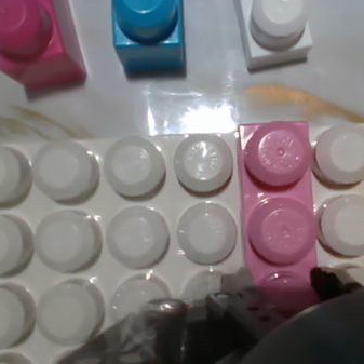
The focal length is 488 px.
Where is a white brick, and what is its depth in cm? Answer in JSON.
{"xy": [275, 18], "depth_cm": 22.1}
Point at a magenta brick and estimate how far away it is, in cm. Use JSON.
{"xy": [26, 29], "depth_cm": 20.7}
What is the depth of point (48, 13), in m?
0.22
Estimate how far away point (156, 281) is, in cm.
22.2
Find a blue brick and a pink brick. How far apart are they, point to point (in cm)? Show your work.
Blue brick: pixel (148, 18), depth ~ 20.6 cm
Pink brick: pixel (279, 208), depth ~ 20.7 cm
Gap in the image plane ~ 9.7 cm
Depth gap = 20.7 - 20.6 = 0.1 cm
Total distance = sqrt(gap in the image plane**2 + depth gap**2) = sqrt(9.7**2 + 0.1**2) = 9.7 cm
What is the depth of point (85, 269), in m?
0.23
